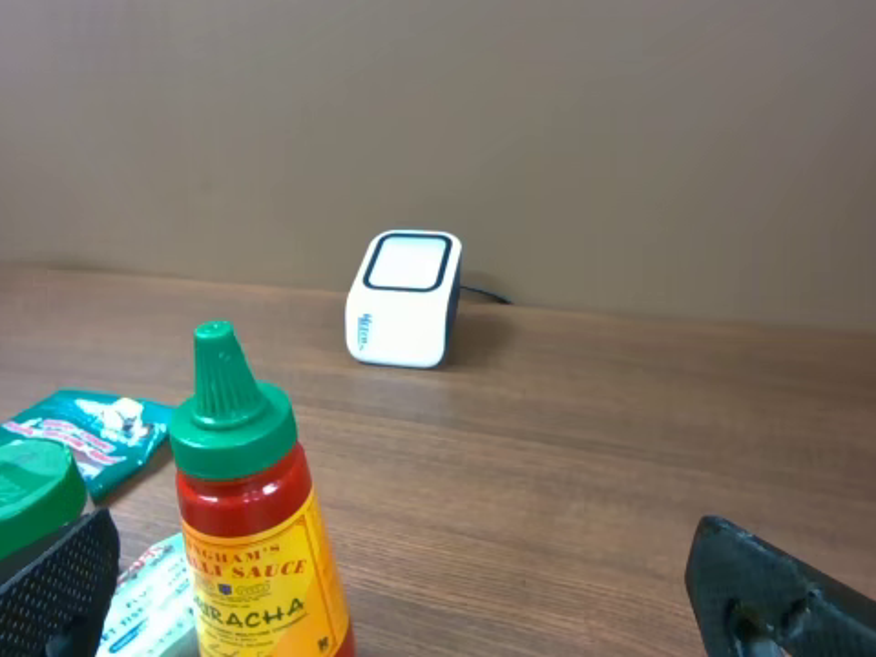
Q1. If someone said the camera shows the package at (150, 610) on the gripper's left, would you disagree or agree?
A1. agree

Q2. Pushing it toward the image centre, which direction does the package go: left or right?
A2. right

